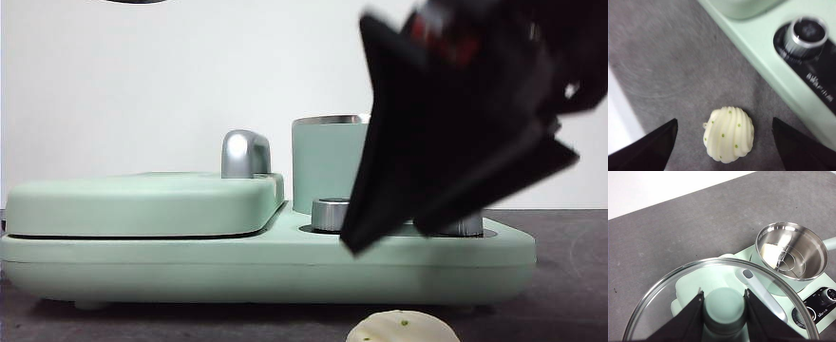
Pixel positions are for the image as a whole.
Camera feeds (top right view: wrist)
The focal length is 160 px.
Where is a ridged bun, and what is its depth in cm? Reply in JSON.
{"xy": [729, 134], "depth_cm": 16.1}
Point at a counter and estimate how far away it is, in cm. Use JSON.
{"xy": [661, 64], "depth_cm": 22.1}
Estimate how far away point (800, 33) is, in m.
0.137
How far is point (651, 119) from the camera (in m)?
0.198
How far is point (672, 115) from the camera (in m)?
0.198
